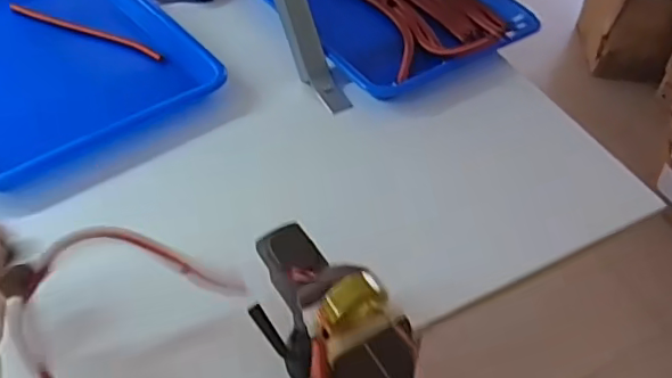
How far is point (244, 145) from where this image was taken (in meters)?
0.656

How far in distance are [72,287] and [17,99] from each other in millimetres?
264

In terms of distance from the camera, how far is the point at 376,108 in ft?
2.121

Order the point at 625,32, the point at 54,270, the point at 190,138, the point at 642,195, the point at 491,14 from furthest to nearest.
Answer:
the point at 625,32
the point at 491,14
the point at 190,138
the point at 642,195
the point at 54,270

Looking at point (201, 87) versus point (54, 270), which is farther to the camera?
point (201, 87)

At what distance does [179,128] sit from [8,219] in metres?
0.164

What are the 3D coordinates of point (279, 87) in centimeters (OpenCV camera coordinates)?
(-5.6, -10.3, 66.1)

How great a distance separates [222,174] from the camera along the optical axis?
2.156 ft

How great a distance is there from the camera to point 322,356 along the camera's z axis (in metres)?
0.372

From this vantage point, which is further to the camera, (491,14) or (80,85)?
(491,14)

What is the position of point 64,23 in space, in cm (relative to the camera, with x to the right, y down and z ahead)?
(-28.6, -17.7, 71.3)

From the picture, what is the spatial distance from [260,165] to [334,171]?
7.4cm

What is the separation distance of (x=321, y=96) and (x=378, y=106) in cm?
5.9

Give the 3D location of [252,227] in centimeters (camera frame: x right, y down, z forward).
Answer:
(-8.3, 3.8, 67.3)

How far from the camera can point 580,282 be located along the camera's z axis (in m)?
1.345

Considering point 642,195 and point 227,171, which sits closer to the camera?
point 642,195

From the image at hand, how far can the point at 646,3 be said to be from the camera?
1.640 meters

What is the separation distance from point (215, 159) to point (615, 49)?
4.779ft

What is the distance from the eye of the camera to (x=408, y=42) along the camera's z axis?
696 mm

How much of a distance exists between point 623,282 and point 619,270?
28 mm

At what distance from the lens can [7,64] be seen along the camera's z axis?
2.204 ft

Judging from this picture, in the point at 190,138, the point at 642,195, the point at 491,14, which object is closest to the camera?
the point at 642,195

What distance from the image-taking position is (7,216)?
1.868 ft
